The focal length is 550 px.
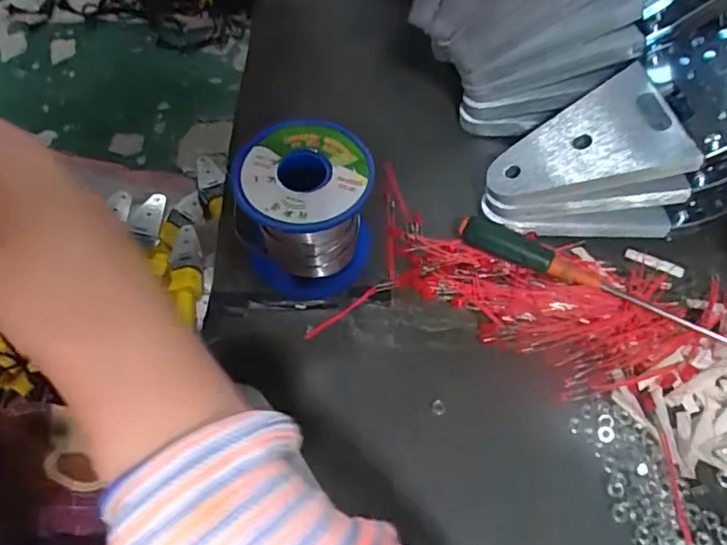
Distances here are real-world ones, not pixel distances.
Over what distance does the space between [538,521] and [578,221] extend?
153 millimetres

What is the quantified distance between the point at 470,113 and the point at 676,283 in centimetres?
15.6

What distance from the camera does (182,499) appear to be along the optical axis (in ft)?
0.470

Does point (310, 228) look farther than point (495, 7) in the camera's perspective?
No

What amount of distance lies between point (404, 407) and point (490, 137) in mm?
189

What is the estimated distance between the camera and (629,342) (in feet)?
0.889

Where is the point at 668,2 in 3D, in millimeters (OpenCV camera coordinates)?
(151, -134, 274)

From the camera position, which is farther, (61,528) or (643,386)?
(61,528)

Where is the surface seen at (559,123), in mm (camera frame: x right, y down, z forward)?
(105, -80, 295)

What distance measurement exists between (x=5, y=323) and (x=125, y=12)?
2.157 meters

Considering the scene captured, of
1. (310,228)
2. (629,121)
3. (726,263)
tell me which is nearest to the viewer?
(310,228)

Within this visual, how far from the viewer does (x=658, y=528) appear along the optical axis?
0.764 feet

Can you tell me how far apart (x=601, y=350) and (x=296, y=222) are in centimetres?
16.0

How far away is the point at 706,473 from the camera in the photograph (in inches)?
9.66

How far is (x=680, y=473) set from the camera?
9.67 inches

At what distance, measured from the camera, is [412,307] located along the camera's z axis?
289mm

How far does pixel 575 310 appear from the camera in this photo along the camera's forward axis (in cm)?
28.0

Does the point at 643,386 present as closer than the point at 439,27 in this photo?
Yes

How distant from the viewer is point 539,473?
0.810 feet

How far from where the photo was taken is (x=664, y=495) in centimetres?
24.0

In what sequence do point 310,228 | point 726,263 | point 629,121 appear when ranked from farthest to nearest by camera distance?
point 726,263, point 629,121, point 310,228

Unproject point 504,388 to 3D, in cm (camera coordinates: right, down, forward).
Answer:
(6.8, 5.6, 26.7)

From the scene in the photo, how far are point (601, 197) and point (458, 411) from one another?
131 millimetres
